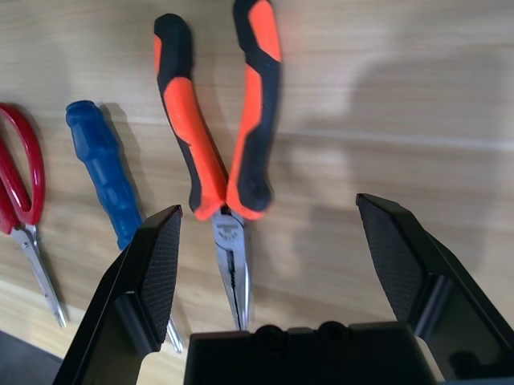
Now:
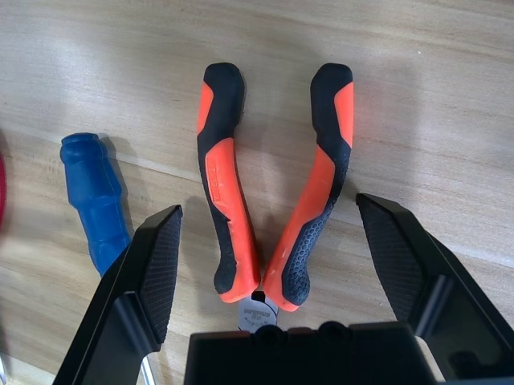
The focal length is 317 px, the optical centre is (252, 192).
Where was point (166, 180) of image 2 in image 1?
[149, 129]
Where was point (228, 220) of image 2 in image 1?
[189, 145]
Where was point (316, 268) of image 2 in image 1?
[278, 183]
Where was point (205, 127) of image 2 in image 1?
[159, 71]
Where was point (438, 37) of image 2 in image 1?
out of view
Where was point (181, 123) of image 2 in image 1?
[153, 79]
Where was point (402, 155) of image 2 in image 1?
[330, 60]
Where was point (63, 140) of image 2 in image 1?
[66, 108]
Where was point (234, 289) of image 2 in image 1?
[203, 204]
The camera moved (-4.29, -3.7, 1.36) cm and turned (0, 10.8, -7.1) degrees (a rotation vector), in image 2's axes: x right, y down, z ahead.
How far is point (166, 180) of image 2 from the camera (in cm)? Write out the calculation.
In image 1: (149, 129)
Lens distortion: small
Corrected for the turn = (149, 129) rotated by (0, -10.8, 7.1) degrees = (88, 107)
Shift in x = 88 - 166 = -78 px
Pixels from centre = 88 - 252 = -164 px
Depth = (focal length * move right - pixels from centre * move ahead) / shift = (317 * (-4.29) - (-164) * 1.36) / (-78) = (-1359.93 - (-223.04)) / (-78) = -1136.89 / (-78) = 14.6 cm
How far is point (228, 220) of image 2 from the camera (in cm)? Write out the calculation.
In image 1: (189, 145)
Lens distortion: small
Corrected for the turn = (189, 145) rotated by (0, -10.8, 7.1) degrees = (131, 131)
Shift in x = 131 - 228 = -97 px
Pixels from centre = 131 - 252 = -121 px
Depth = (focal length * move right - pixels from centre * move ahead) / shift = (317 * (-4.29) - (-121) * 1.36) / (-97) = (-1359.93 - (-164.56)) / (-97) = -1195.37 / (-97) = 12.3 cm
